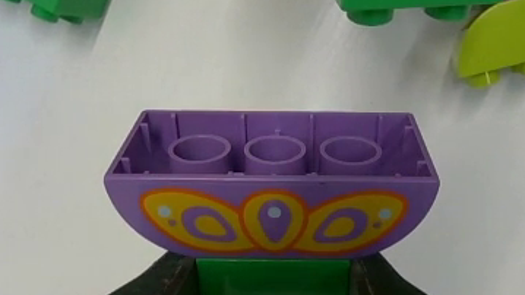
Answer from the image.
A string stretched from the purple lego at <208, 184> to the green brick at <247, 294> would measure 30 mm.
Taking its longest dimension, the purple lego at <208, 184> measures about 62 mm.
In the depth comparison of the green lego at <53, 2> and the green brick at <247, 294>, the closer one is the green brick.
